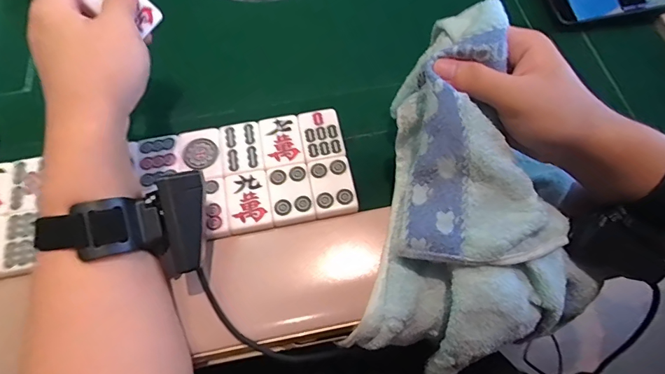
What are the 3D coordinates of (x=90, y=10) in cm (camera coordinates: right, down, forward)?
(-18.0, -13.1, 31.1)

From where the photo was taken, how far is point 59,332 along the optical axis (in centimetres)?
24.5

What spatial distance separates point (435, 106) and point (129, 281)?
0.231 metres

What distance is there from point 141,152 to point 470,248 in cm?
28.4

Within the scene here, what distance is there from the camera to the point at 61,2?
10.83 inches

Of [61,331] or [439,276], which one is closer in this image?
[61,331]

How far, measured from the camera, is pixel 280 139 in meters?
0.373

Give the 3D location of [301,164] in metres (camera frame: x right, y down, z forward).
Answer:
(-0.027, -0.019, 0.363)

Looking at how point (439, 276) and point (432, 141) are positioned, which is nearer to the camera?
point (432, 141)

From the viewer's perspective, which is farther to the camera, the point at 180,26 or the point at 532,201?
the point at 180,26

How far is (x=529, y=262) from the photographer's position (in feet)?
0.964

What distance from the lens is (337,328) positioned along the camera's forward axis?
332 mm

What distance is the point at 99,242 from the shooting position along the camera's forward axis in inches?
10.11

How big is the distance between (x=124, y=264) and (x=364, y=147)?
0.746 ft

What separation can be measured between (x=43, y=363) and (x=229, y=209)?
0.157 metres

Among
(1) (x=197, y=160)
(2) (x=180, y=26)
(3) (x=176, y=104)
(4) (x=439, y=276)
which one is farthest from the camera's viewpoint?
(2) (x=180, y=26)

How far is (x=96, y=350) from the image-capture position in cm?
24.6

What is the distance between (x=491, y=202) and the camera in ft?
0.947

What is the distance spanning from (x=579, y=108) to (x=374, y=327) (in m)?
0.218

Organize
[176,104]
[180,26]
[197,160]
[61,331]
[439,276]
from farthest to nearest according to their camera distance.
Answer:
1. [180,26]
2. [176,104]
3. [197,160]
4. [439,276]
5. [61,331]

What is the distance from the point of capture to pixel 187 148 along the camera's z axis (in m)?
0.367

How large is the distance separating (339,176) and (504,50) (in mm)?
157

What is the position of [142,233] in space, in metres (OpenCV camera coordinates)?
(-0.128, 0.031, 0.281)
